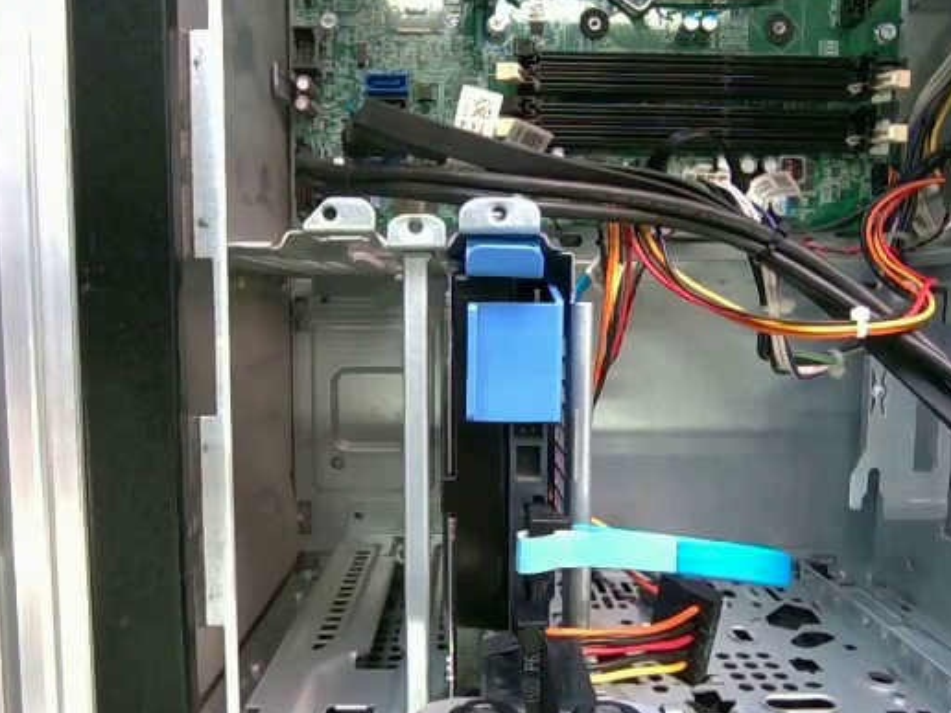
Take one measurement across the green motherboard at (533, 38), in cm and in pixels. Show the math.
Real size ≈ 24.1 cm
Edge pixels: (293, 38), (896, 38)
Apparent size = 896 - 293 = 603 px
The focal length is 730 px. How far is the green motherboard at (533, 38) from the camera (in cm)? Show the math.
Distance from the camera = focal length * real size / apparent size = 730 * 24.1 / 603 = 29.2 cm
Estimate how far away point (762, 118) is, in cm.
29.0
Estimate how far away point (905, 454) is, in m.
0.27
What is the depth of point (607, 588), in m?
0.30
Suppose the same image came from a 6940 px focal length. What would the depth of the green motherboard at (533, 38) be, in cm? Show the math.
Distance from the camera = focal length * real size / apparent size = 6940 * 24.1 / 603 = 277.4 cm
